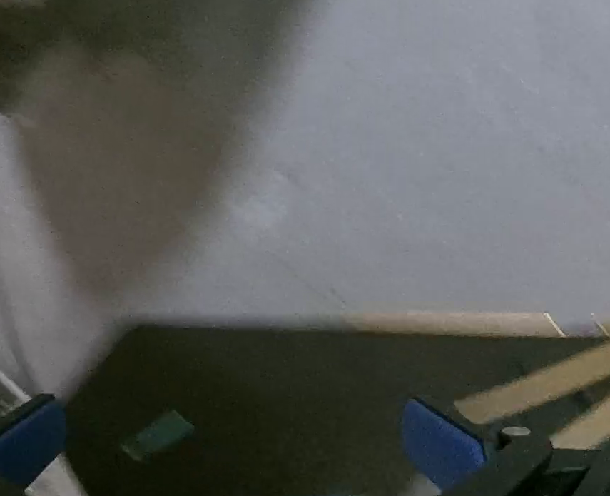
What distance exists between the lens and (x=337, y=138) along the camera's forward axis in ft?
1.186

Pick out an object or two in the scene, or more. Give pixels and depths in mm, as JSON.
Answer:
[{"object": "wooden sticks", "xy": [576, 383], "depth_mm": 320}]

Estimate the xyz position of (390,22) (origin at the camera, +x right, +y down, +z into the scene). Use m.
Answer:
(0.057, -0.142, 0.312)

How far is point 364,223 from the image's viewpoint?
38.9cm

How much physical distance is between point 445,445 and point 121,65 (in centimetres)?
36.1

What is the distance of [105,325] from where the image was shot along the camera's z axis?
1.714 ft

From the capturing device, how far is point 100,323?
1.720ft

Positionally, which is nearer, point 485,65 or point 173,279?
point 485,65

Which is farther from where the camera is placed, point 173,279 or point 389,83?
point 173,279

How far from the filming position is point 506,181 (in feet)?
1.128

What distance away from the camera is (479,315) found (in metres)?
0.399

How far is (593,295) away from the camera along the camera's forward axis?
0.364m

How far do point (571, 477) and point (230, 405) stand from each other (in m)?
0.318

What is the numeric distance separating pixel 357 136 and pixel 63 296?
35.6cm

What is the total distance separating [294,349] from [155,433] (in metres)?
0.127

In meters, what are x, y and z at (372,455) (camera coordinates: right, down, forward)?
(0.044, 0.127, 0.308)

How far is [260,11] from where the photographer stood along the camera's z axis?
0.328 m
